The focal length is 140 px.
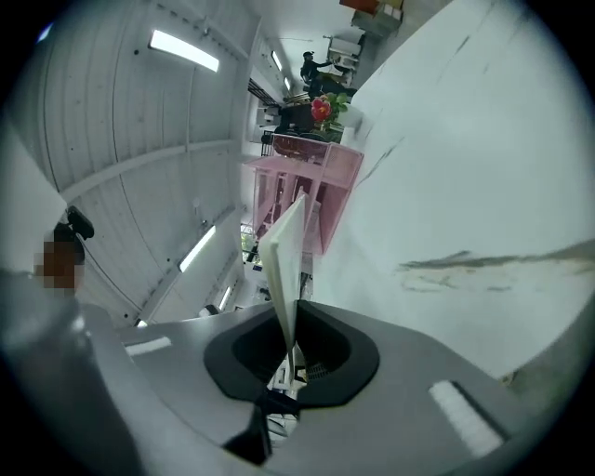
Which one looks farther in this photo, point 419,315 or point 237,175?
point 237,175

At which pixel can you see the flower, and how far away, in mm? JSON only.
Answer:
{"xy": [320, 110], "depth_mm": 289}

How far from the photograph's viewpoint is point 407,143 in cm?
14.4

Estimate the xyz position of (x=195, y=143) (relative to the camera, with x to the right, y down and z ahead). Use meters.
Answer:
(-1.642, -1.437, 1.750)

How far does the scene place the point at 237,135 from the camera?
2908 millimetres

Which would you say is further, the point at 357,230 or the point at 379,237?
the point at 357,230

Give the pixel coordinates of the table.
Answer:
[465,167]

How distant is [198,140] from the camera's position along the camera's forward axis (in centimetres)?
198.5

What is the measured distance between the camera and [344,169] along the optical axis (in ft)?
1.002

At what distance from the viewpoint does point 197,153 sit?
208.8 centimetres

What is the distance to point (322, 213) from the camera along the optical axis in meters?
0.605

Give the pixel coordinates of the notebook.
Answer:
(286, 250)

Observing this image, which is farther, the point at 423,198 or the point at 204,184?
the point at 204,184

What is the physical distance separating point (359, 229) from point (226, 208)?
427.9cm

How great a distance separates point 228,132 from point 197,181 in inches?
59.18

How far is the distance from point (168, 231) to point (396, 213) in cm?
291.0

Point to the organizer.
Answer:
[316, 185]

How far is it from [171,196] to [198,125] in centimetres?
133.4

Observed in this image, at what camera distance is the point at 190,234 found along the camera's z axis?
8.234 feet

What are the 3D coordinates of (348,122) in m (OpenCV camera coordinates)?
(0.135, -0.296, 0.309)

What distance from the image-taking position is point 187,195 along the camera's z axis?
2175 millimetres
